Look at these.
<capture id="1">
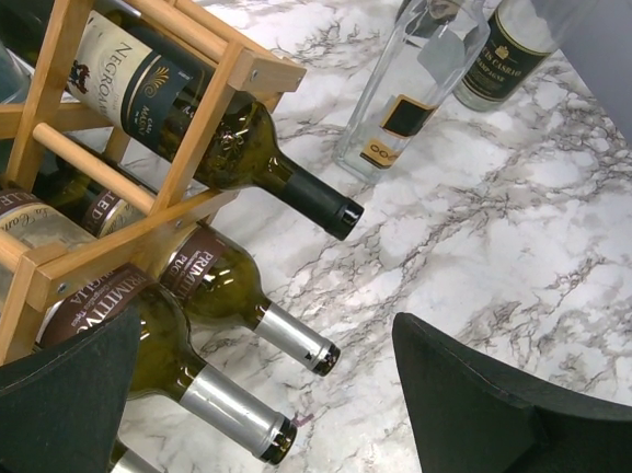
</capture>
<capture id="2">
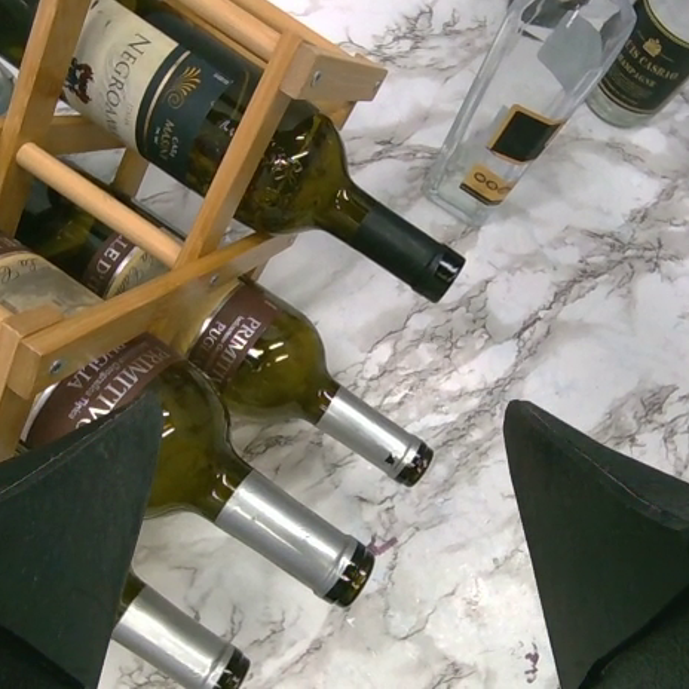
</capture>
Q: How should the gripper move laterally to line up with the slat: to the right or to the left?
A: left
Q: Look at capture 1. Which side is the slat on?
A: left
